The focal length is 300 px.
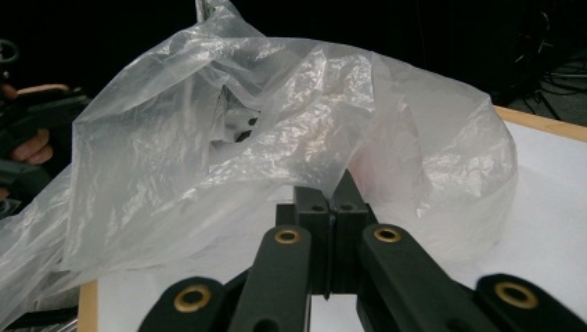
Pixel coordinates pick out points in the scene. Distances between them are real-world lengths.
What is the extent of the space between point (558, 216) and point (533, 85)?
155.6cm

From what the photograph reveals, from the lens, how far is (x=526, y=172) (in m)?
0.30

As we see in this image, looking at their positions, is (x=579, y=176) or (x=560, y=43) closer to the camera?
(x=579, y=176)

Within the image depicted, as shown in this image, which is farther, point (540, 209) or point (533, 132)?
point (533, 132)

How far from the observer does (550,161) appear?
0.30 m

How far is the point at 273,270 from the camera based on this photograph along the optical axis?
61mm

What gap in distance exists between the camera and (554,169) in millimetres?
292

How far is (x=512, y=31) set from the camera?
4.108 ft

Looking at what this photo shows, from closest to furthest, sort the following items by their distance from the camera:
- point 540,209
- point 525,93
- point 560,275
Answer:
point 560,275 < point 540,209 < point 525,93

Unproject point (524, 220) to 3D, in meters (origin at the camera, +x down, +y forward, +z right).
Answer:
(0.048, 0.262, 0.203)

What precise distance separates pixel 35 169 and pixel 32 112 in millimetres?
85

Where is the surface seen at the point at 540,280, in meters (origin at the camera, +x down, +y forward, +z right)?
(0.086, 0.225, 0.186)

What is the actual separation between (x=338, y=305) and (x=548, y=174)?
23.9 cm

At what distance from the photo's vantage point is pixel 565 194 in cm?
27.0

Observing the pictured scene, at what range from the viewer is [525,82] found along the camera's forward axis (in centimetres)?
139.0

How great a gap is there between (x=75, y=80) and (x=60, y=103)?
42.9cm

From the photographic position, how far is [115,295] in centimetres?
33.2

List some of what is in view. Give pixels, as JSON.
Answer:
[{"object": "film", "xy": [277, 118]}]
